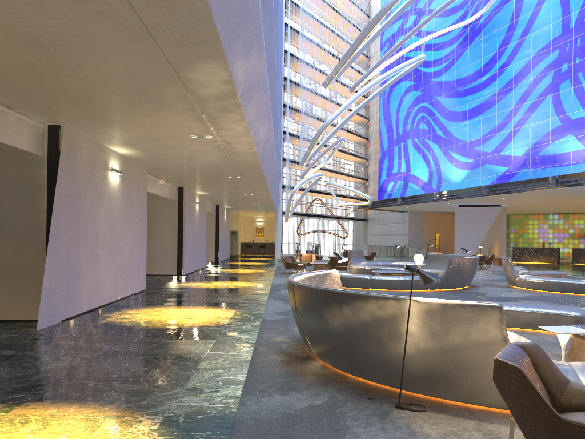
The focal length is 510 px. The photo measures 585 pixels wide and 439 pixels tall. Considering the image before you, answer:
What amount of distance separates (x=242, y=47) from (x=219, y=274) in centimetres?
1544

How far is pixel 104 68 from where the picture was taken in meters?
5.88

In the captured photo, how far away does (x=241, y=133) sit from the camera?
946 centimetres

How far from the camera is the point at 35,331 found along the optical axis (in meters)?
7.92

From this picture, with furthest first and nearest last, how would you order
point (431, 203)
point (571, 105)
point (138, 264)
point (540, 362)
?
1. point (431, 203)
2. point (571, 105)
3. point (138, 264)
4. point (540, 362)

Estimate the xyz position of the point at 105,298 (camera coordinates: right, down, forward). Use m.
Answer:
(-4.08, 1.35, 11.03)

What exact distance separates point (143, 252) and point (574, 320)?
1048cm

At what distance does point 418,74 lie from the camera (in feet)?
130

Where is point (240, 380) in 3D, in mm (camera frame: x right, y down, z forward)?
(-557, 1530, 5397)

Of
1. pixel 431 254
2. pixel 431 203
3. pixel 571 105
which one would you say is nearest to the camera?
pixel 431 254

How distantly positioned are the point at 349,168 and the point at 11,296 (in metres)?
53.5

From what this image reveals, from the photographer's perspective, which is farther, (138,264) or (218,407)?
(138,264)

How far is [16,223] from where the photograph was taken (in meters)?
8.86

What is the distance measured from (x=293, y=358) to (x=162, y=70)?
3.82 m

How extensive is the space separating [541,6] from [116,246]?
27218mm

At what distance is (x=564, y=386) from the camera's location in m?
3.65

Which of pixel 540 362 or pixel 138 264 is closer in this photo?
pixel 540 362

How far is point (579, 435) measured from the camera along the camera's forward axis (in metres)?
2.93

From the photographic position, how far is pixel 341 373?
5.68 metres

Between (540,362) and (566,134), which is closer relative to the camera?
(540,362)

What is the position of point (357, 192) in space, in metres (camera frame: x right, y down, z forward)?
(5.44, -3.68, 42.50)

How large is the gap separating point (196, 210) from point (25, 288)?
13.5m

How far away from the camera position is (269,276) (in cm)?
1957
